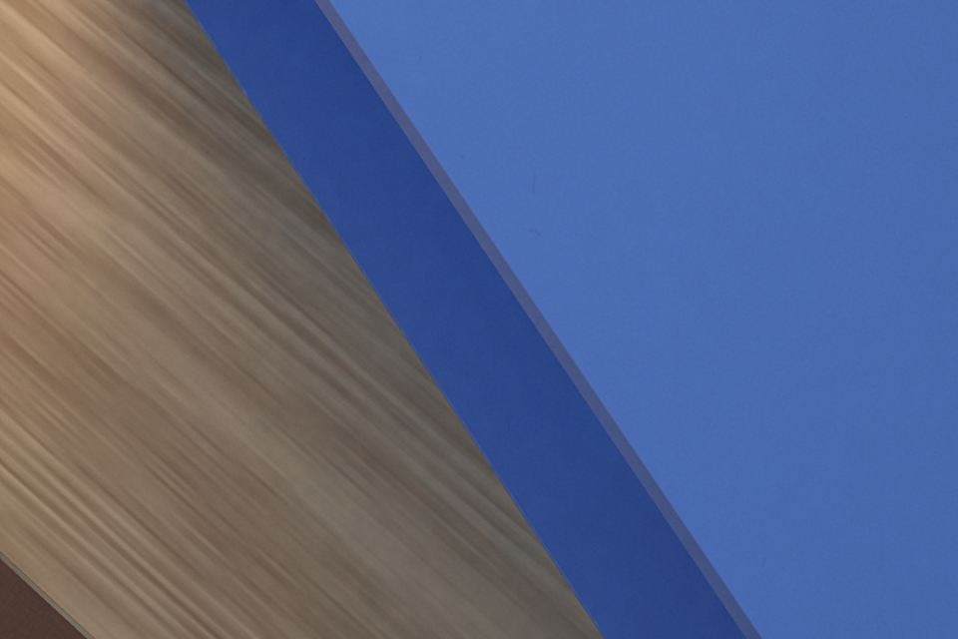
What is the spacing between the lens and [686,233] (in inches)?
11.05

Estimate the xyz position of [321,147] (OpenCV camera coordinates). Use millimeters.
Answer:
(-50, -55, 561)

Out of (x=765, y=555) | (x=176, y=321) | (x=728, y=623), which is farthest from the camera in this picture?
(x=176, y=321)

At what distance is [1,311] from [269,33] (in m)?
0.125

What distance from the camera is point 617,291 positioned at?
27.9cm

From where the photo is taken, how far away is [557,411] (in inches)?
21.40

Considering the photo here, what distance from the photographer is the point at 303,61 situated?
56.7 cm

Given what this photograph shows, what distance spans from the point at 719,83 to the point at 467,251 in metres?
0.272

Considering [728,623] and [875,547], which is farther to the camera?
[728,623]

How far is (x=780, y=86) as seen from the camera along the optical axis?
0.938 ft

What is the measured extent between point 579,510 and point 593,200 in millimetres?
267

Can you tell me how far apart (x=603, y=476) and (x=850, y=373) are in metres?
0.267

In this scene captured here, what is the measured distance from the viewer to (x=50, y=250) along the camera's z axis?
1.867ft

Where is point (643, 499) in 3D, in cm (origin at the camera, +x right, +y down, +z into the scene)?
(5.0, 5.5, 53.8)

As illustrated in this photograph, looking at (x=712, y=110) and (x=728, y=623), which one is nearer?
(x=712, y=110)

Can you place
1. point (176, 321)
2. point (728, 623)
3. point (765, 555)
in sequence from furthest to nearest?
point (176, 321)
point (728, 623)
point (765, 555)

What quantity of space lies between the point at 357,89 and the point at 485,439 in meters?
0.121

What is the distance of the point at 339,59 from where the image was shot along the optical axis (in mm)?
567

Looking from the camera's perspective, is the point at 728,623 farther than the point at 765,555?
Yes

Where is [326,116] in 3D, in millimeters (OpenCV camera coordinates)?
(-49, -65, 563)

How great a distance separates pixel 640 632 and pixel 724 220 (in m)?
0.272

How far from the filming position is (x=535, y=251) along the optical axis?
0.280 meters

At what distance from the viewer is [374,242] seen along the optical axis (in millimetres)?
555
